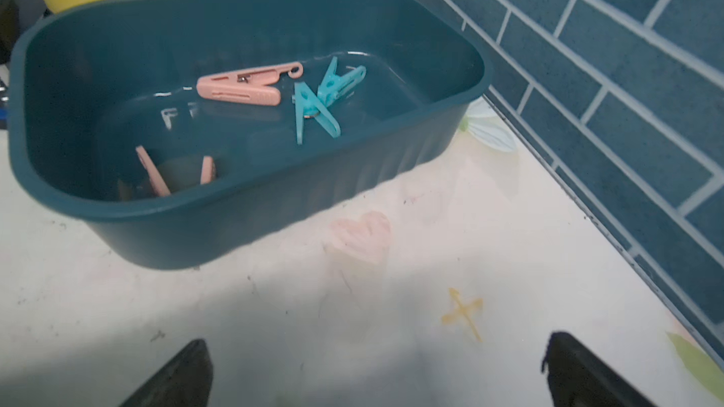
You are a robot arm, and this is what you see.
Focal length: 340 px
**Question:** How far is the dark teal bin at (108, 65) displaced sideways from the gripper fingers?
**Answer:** 0.174 m to the left

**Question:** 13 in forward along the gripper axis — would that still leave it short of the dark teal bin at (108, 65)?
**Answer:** No

